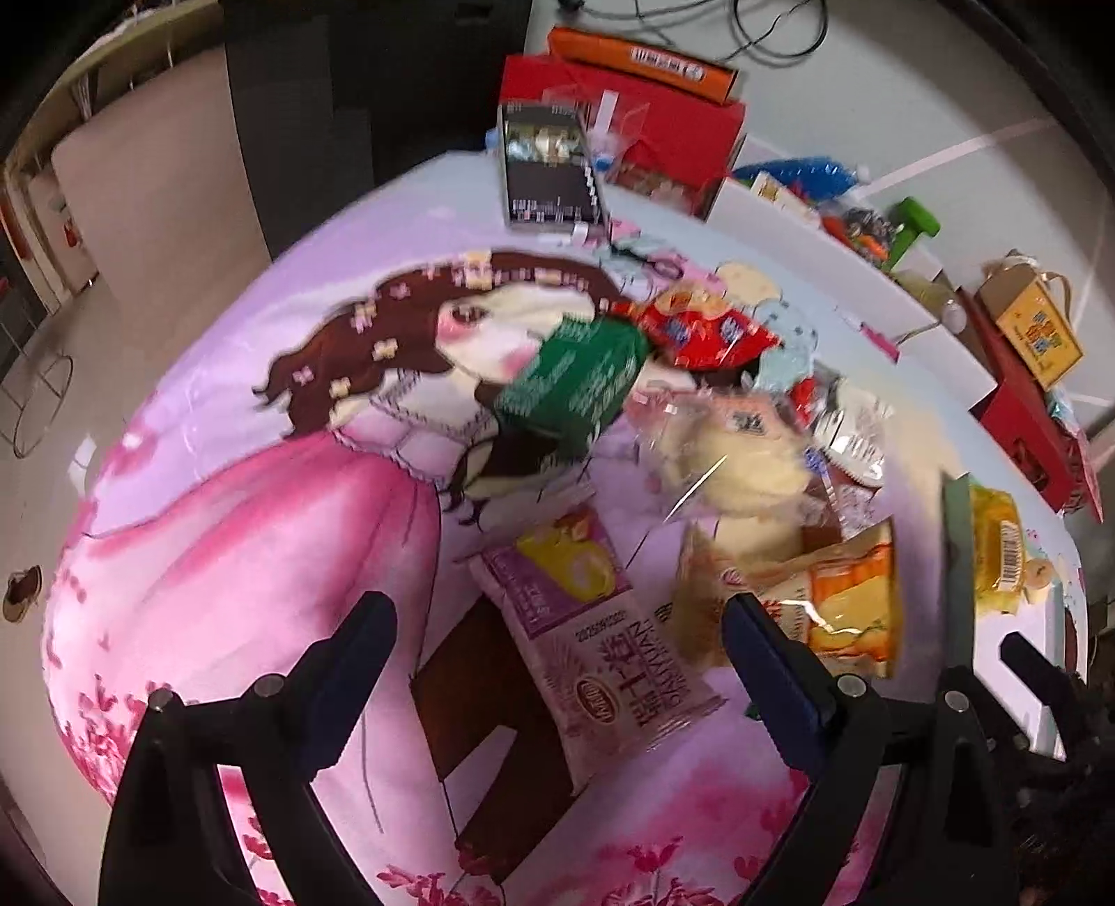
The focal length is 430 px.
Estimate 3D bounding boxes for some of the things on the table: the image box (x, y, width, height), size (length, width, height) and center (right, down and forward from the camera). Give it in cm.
1. clear plastic wrapped bread: [627, 390, 197, 133]; [9.2, 5.7, 4.7]; [7.3, -0.2, 18.6] cm
2. green snack package: [494, 317, 155, 141]; [7.3, 4.6, 3.1]; [0.8, -3.2, 19.9] cm

